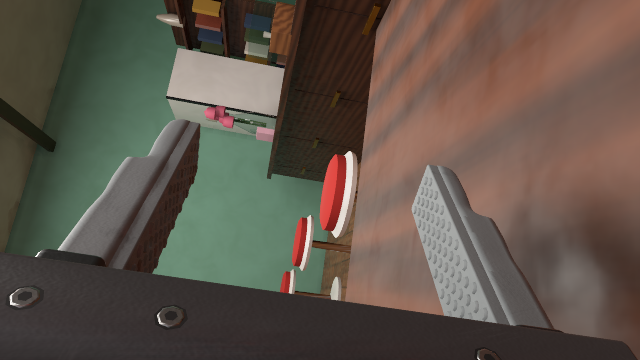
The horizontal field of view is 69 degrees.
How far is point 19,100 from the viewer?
5.007 metres

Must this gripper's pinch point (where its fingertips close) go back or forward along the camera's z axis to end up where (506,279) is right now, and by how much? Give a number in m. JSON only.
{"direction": "back", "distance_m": 0.051}

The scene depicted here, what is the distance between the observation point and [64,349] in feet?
0.201

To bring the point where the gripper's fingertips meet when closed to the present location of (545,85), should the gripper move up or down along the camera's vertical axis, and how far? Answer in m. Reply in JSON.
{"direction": "up", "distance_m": 0.030}

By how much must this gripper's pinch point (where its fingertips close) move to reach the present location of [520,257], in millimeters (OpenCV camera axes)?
(75, 32, 1)

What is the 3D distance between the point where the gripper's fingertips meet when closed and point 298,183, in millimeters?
5759

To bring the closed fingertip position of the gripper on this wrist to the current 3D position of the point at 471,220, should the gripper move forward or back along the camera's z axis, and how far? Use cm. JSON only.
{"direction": "back", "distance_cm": 3.0}

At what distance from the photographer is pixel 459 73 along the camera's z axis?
0.834ft

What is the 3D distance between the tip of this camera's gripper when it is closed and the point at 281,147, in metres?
4.268

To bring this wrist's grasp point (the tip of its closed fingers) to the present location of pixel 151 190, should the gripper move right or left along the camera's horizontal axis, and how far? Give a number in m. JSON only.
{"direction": "left", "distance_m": 0.040}

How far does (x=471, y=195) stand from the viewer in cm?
21.4

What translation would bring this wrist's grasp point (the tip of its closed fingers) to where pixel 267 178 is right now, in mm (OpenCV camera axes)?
(-611, -13, 5261)

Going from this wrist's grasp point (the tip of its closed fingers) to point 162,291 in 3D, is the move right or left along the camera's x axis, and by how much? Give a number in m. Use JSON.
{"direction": "left", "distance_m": 0.022}

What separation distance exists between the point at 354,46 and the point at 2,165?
428.7cm

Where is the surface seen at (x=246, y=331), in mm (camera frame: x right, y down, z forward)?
(-11, 23, 70)

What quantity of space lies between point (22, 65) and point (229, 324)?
19.506ft

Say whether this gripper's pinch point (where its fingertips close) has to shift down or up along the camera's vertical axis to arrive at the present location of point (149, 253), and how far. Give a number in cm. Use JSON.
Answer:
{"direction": "down", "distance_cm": 2.2}

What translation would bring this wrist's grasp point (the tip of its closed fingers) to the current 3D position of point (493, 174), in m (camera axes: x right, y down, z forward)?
(0.076, 0.002, 0.032)

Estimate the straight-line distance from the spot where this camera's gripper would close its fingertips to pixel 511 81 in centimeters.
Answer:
9.6

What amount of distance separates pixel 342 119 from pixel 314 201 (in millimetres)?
2466
